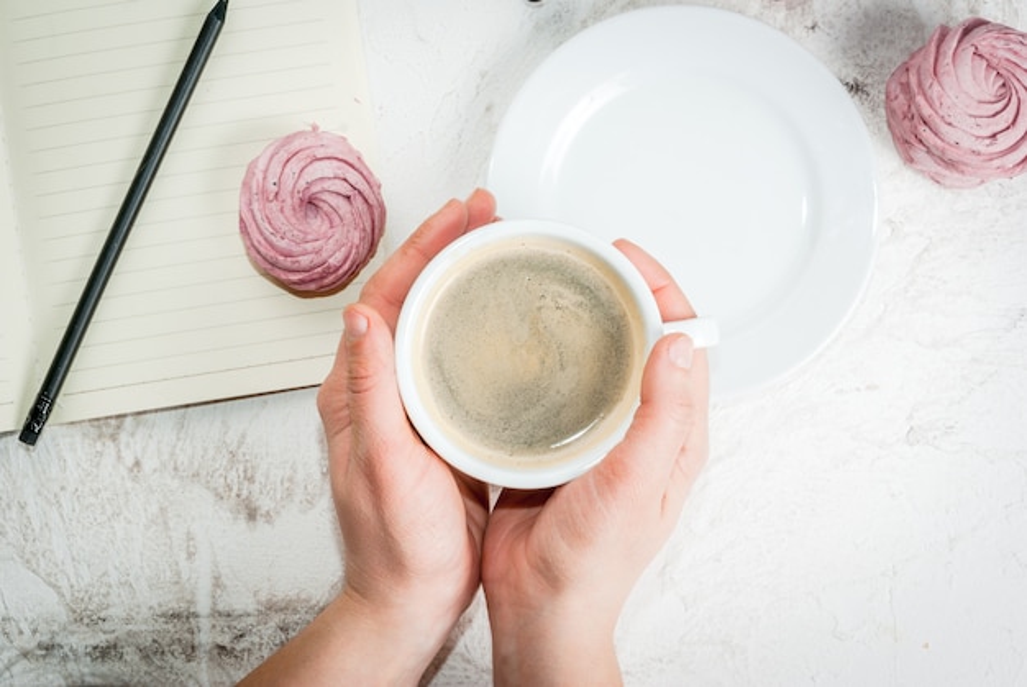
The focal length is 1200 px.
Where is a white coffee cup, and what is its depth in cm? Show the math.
Position in the image: (527, 351)
Edge pixels: (419, 430), (639, 272)
Span in pixels = √((639 − 419)² + (430 − 272)²) = 271 px
Physical span ≈ 9.3 cm
Depth = focal length × physical span ÷ span in pixels = 1200 × 9.3 ÷ 271 = 41.2 cm
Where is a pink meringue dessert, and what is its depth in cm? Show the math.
Position in the image: (310, 212)
Edge pixels: (305, 131), (317, 294)
Span in pixels = √((317 − 305)² + (294 − 131)²) = 163 px
Physical span ≈ 6.2 cm
Depth = focal length × physical span ÷ span in pixels = 1200 × 6.2 ÷ 163 = 45.6 cm
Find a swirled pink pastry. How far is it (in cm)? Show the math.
Position in the image: (963, 104)
Edge pixels: (947, 186), (980, 18)
Span in pixels = √((980 − 947)² + (186 − 18)²) = 171 px
Physical span ≈ 6.3 cm
Depth = focal length × physical span ÷ span in pixels = 1200 × 6.3 ÷ 171 = 44.2 cm
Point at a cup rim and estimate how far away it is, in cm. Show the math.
Position in the image: (409, 345)
Edge pixels: (468, 473), (560, 223)
Span in pixels = √((560 − 468)² + (473 − 223)²) = 266 px
Physical span ≈ 8.8 cm
Depth = focal length × physical span ÷ span in pixels = 1200 × 8.8 ÷ 266 = 39.7 cm
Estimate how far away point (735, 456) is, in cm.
48.3
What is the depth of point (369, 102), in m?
0.480
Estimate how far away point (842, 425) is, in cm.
48.3
